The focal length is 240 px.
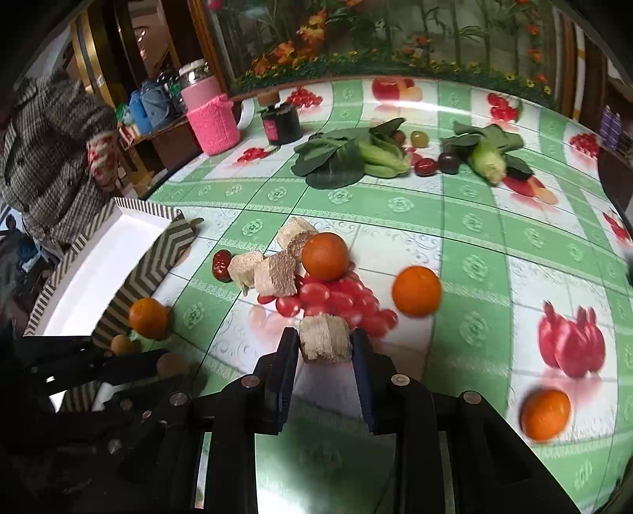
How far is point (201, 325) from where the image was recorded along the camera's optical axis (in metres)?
0.164

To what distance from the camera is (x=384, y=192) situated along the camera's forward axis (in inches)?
8.69

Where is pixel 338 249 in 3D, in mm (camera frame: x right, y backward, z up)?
(9, -150, 14)

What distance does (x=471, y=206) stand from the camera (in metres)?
0.194

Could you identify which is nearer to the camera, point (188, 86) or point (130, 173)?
point (188, 86)

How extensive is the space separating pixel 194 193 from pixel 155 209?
0.264ft

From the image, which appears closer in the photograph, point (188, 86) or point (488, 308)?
point (488, 308)

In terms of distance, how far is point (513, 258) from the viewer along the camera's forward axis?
153 millimetres

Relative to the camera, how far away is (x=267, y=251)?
198 mm

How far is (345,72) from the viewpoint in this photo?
2.780ft

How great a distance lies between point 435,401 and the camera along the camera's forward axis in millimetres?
69

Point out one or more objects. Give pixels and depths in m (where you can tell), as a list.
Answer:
- red date (222, 266): 0.177 m
- checked coat (48, 158)

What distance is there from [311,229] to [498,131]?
0.280 meters

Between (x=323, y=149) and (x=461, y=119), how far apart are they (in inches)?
10.37

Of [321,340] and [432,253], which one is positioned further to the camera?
[432,253]

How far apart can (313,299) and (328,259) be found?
31mm

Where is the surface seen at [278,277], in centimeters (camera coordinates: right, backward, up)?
(-2.8, -14.9, -0.3)

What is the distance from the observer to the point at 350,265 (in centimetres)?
17.4
